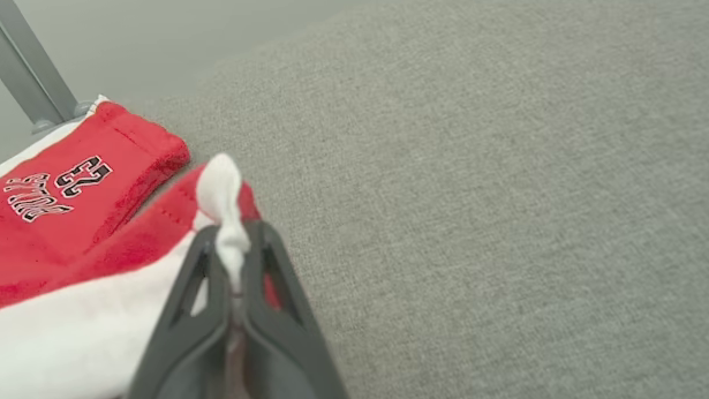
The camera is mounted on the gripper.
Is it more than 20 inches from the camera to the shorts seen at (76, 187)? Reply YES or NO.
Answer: NO
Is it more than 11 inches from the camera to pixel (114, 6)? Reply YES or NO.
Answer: YES
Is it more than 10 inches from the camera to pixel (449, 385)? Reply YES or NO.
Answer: NO
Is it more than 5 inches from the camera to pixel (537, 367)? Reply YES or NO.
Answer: YES
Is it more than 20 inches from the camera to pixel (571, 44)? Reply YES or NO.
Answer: NO
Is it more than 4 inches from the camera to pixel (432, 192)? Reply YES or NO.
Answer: YES
